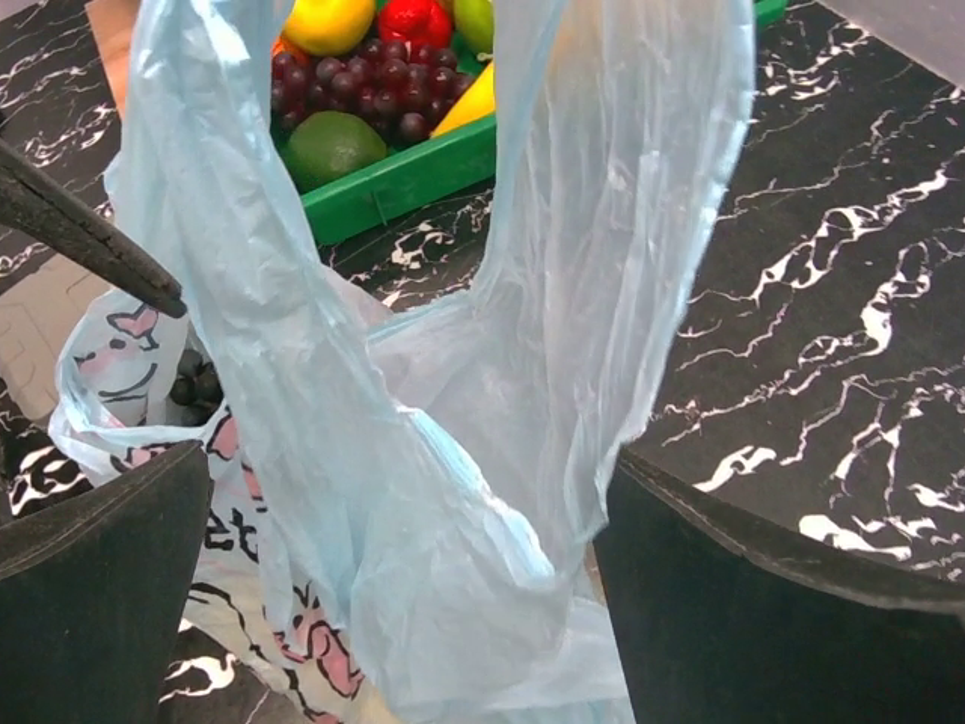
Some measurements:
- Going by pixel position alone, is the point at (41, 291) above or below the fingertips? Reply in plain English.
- In the frame, the point at (41, 291) is above the fingertips.
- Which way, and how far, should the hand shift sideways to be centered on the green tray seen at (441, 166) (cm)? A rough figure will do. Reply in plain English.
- The TCP must translate sideways to align with the green tray seen at (441, 166), by 3cm right.
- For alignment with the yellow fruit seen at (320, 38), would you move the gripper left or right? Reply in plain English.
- To center on the yellow fruit seen at (320, 38), the arm must translate left.
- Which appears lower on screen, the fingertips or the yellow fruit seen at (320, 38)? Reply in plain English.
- The fingertips are lower in the image.
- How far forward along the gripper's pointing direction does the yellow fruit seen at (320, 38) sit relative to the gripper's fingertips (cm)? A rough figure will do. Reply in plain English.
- Measured along the approach axis, the fingertips are short of the yellow fruit seen at (320, 38) by 42cm.
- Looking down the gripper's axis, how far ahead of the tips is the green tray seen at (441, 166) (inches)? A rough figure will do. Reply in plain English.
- The remaining forward travel before the fingers are even with the green tray seen at (441, 166) is 12in.
